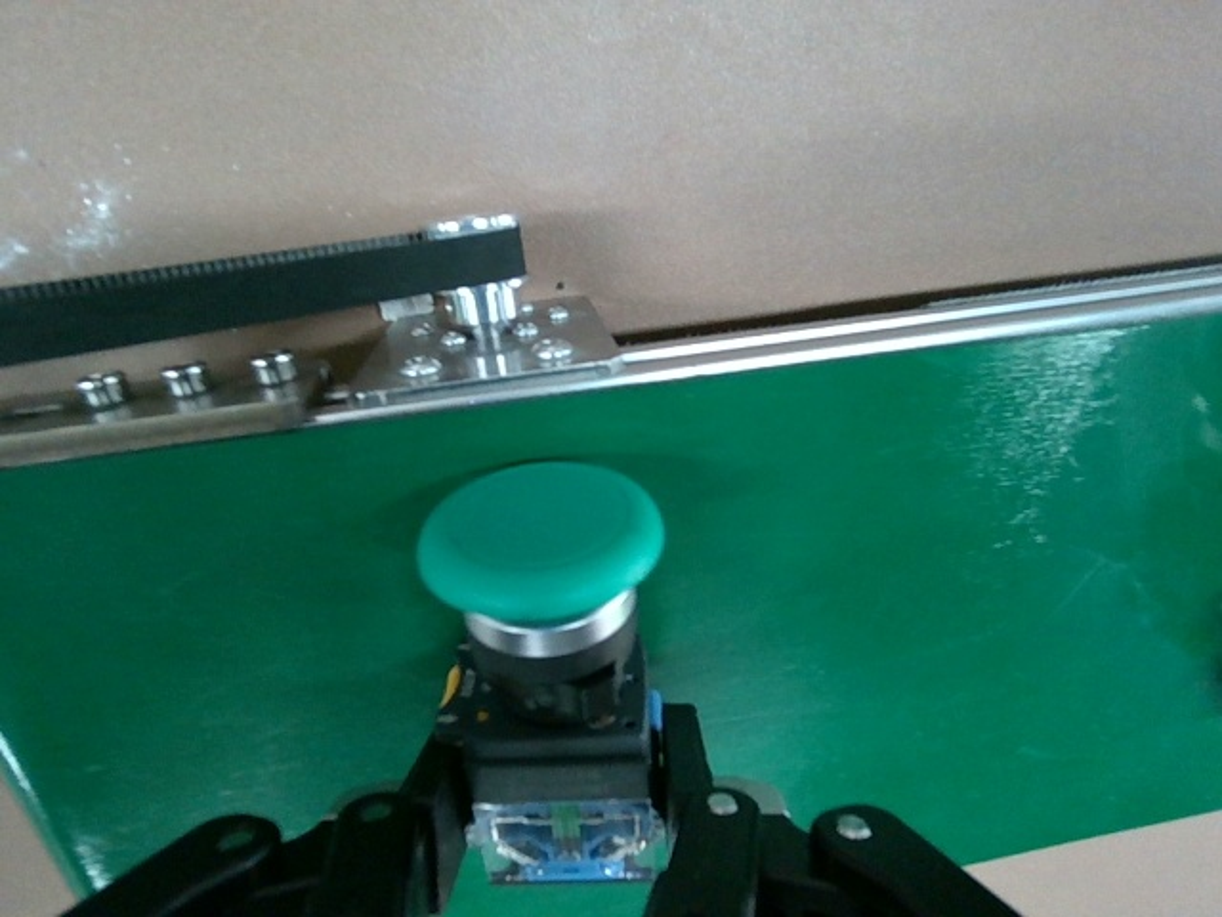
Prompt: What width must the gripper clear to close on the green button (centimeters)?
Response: 3.8 centimeters.

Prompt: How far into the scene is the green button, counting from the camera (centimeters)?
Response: 11.5 centimeters.

